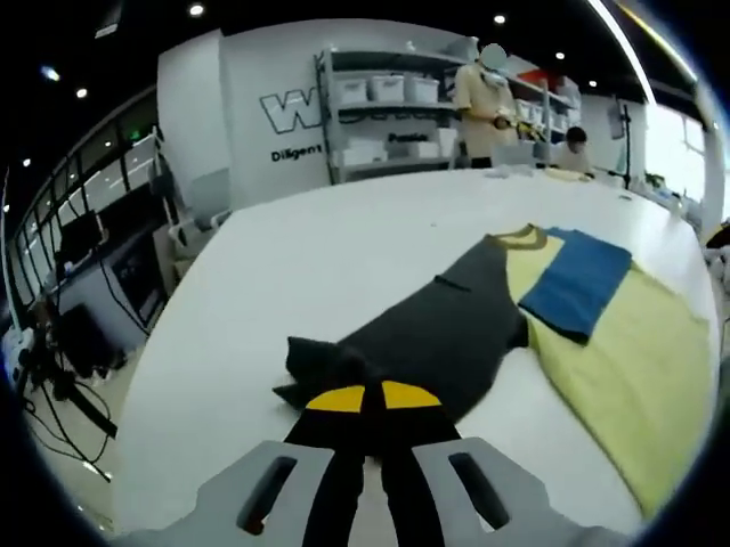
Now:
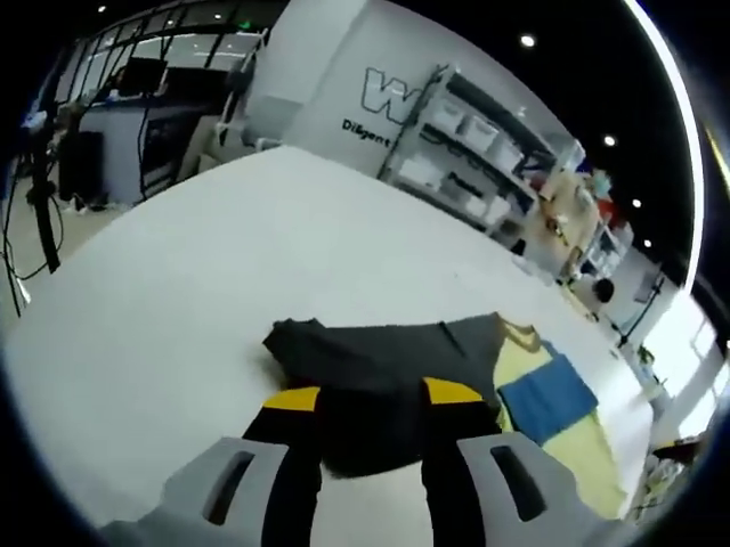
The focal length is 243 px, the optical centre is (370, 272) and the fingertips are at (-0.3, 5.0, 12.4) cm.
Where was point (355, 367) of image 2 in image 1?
[364, 363]
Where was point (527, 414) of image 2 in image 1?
[562, 308]
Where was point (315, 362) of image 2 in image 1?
[332, 378]
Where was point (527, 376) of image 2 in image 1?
[546, 272]
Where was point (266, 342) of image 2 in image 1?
[277, 390]
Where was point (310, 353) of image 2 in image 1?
[326, 372]
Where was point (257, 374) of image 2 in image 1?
[287, 413]
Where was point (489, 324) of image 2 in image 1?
[484, 248]
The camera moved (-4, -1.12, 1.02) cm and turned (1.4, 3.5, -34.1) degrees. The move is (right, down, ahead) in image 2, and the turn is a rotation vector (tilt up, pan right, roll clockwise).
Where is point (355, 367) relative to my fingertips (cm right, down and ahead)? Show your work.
Same point in image 1: (364, 363)
Lens distortion: small
Corrected for the turn = (364, 363) rotated by (-1.4, -3.5, 34.1) degrees = (297, 347)
Shift in x = 297 - 355 = -58 px
Pixels from centre = 297 - 370 = -73 px
Depth = (focal length * move right - pixels from centre * move ahead) / shift = (243 * (-4) - (-73) * 1.02) / (-58) = (-972 - (-74.46)) / (-58) = -897.54 / (-58) = 15.5 cm
Right of the camera ~ -1.0 cm
Down from the camera ~ 6.4 cm
Offset = (right, down, depth) - fingertips = (-1.0, 6.4, 15.5) - (-0.3, 5.0, 12.4) = (-0.7, 1.4, 3.1) cm
Is that point where the fingertips would close? no
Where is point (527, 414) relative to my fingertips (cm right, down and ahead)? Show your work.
Same point in image 1: (562, 308)
Lens distortion: too large to triangulate
Estimated depth ~ 18.6 cm
Right of the camera ~ 16.8 cm
Down from the camera ~ 15.1 cm
Offset = (right, down, depth) - fingertips = (16.8, 15.1, 18.6) - (-0.3, 5.0, 12.4) = (17.1, 10.1, 6.2) cm
Is that point where the fingertips would close? no
